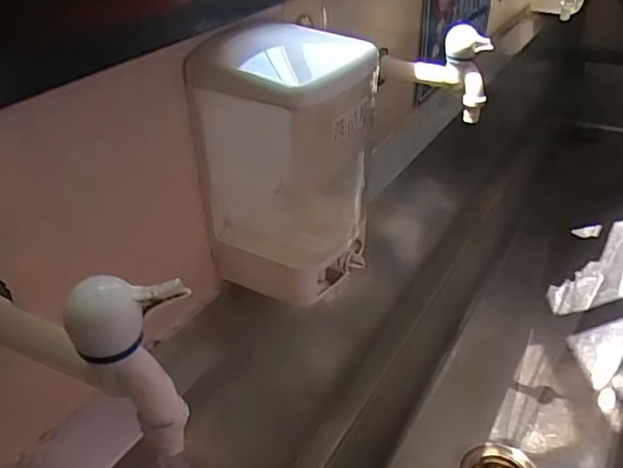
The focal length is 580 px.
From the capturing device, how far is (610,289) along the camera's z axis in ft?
3.771

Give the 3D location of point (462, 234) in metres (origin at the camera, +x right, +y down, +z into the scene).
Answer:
(0.287, 0.001, 1.101)

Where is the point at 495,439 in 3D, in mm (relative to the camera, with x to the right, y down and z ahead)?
(283, 316, 890)

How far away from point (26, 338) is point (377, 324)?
846mm

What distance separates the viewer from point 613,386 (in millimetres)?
945

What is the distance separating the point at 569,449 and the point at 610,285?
0.428 m

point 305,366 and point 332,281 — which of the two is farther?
point 305,366

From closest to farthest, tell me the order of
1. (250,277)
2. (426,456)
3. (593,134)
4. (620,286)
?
1. (250,277)
2. (426,456)
3. (620,286)
4. (593,134)

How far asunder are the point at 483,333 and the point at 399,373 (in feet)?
0.686

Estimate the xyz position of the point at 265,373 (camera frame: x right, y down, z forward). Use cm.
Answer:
(-7.9, 23.8, 98.2)

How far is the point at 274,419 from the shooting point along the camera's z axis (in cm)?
98.2

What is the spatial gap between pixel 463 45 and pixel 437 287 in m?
0.616

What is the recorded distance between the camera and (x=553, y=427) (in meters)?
0.905

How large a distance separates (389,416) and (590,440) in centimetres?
34.1

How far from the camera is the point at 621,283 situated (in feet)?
3.794

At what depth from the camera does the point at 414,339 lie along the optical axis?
1107mm

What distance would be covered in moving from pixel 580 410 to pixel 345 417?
1.269 ft

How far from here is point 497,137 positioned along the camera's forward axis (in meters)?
1.630

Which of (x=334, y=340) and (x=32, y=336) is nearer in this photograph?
(x=32, y=336)

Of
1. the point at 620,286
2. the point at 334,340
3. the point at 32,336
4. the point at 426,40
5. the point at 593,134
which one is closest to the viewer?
the point at 32,336

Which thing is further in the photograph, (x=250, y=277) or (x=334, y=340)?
(x=334, y=340)

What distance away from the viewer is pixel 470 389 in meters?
1.074

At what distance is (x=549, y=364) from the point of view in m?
1.003
